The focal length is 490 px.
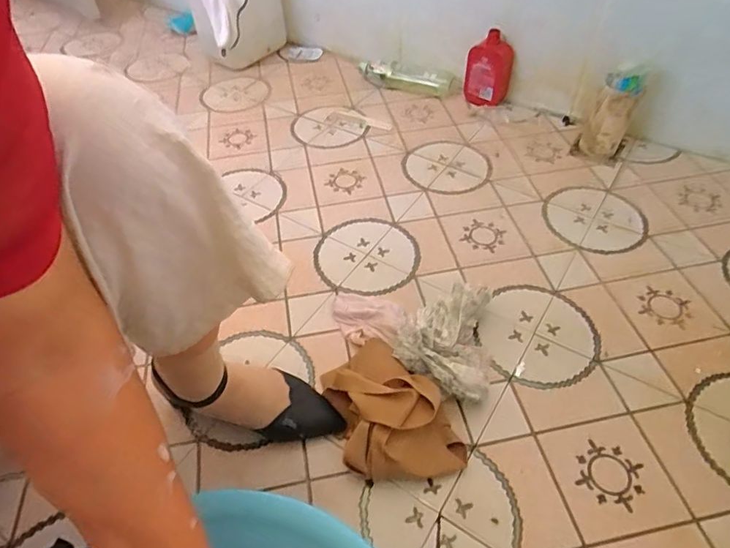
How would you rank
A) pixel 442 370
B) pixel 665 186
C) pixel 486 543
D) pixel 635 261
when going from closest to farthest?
1. pixel 486 543
2. pixel 442 370
3. pixel 635 261
4. pixel 665 186

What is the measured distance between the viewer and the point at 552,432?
24.12 inches

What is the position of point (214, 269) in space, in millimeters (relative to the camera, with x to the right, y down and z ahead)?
(-120, -4, 388)

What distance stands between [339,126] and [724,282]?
0.776 meters

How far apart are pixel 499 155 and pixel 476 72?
0.214 metres

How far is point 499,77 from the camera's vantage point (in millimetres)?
1147

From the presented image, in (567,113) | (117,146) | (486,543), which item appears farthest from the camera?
(567,113)

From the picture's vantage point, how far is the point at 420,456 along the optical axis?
57.3 centimetres

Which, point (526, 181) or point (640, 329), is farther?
point (526, 181)

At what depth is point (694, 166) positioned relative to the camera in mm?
943

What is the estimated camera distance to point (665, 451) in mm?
586

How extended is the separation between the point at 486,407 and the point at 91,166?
21.03 inches

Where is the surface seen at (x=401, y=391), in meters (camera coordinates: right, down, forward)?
(0.044, 0.140, 0.577)

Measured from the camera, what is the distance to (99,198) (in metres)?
0.276

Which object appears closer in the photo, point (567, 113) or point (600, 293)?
point (600, 293)

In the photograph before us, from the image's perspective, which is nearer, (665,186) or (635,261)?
(635,261)

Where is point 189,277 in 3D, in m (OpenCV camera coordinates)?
(-0.134, 0.003, 0.371)

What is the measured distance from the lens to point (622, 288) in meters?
0.765

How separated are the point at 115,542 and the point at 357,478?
1.028 ft

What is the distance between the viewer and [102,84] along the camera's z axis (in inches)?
11.02

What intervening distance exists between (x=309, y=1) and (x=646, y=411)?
132.0 centimetres

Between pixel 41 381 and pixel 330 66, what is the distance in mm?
1140

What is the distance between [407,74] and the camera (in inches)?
45.50
